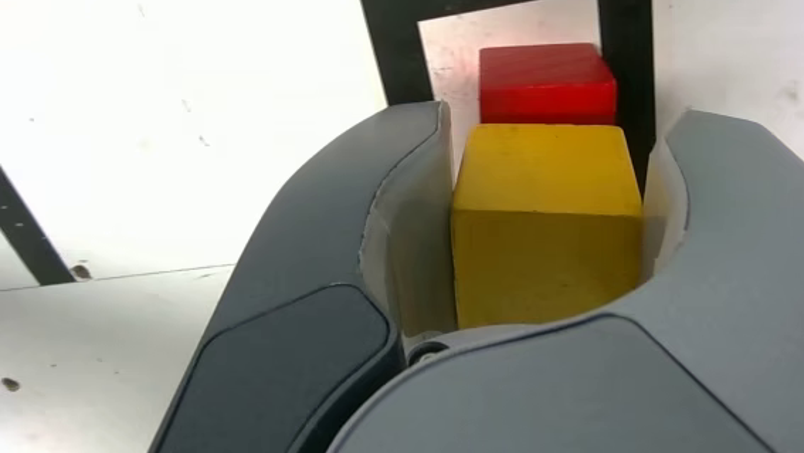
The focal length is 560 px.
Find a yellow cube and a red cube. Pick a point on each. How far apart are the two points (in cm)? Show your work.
Yellow cube: at (546, 222), depth ≈ 11.5 cm
Red cube: at (546, 83), depth ≈ 16.1 cm
Gap across the image ≈ 3.6 cm
Depth gap = 16.1 - 11.5 = 4.6 cm
Straight-line distance = sqrt(gap across the image^2 + depth gap^2) = sqrt(3.6^2 + 4.6^2) = 5.8 cm
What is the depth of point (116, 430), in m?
0.311
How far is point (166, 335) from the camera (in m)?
0.273
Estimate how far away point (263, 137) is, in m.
0.218
